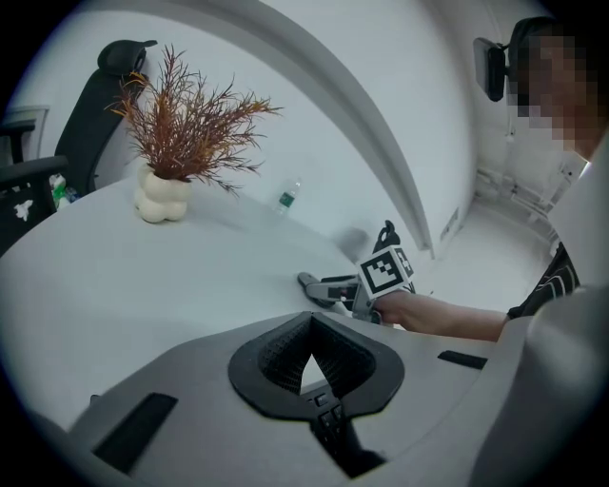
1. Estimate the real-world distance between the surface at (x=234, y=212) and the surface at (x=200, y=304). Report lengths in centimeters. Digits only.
34.8
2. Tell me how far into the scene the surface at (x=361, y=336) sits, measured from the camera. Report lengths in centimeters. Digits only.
6.9
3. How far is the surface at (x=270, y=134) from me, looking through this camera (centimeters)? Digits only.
55.5
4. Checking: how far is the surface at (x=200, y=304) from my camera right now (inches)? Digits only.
5.5
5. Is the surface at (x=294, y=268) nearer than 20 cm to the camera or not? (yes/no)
No.
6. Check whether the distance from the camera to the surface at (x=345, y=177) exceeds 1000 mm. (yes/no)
No.
